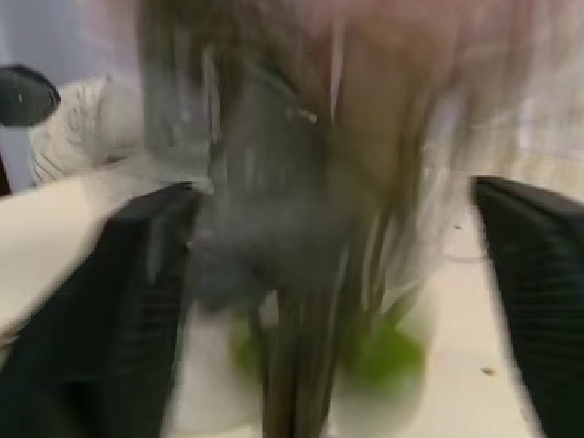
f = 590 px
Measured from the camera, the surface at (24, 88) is 0.261 m away.
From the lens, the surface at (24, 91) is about 0.261 m away.
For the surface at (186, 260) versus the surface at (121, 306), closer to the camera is the surface at (121, 306).
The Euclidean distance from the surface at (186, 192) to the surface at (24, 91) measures 0.212 m.
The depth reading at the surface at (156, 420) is 0.077 m.
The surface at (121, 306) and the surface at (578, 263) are 0.055 m apart.
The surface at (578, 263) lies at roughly 0.072 m from the camera.
